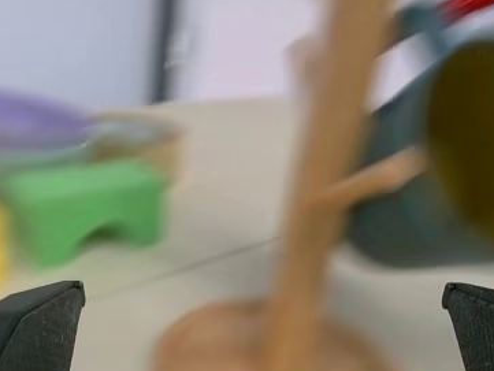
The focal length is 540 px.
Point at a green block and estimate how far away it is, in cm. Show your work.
Pixel: (60, 204)
Opposite edges: (16, 224), (164, 191)
Span in pixels = sqrt((164 - 16)^2 + (224 - 191)^2) = 152 px
Actual span ≈ 10.4 cm
Depth = focal length * actual span / span in pixels = 540 * 10.4 / 152 = 36.9 cm
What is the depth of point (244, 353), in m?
0.29
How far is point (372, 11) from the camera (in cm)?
18.0
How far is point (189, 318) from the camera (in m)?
0.31
